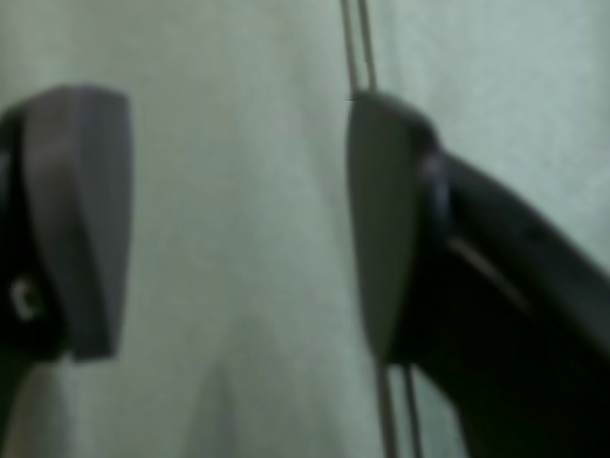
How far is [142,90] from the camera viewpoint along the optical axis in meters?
0.187

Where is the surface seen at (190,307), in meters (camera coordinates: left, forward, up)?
(0.034, 0.186, -0.023)

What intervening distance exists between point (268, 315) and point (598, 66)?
138mm

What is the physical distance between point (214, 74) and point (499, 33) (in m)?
0.095

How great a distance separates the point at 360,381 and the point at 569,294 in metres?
0.132

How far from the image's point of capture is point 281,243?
0.194m

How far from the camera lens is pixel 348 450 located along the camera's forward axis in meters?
0.194

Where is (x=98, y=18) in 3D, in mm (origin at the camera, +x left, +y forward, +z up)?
(63, 186, 64)

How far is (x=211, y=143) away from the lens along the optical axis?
191 millimetres

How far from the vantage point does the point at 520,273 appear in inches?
2.93

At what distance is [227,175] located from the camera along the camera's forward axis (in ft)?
0.628

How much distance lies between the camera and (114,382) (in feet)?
0.590

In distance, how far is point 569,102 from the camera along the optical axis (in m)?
0.219

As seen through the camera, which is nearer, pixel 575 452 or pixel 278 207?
pixel 575 452

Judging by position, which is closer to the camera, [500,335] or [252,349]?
[500,335]

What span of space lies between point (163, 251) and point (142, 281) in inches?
0.42

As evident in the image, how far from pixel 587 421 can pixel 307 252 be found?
0.133 m

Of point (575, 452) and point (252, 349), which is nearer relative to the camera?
point (575, 452)

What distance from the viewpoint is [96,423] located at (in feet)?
0.584

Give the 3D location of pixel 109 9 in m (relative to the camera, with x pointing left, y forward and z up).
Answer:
(0.060, 0.186, 0.067)

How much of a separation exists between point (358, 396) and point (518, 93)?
109 millimetres
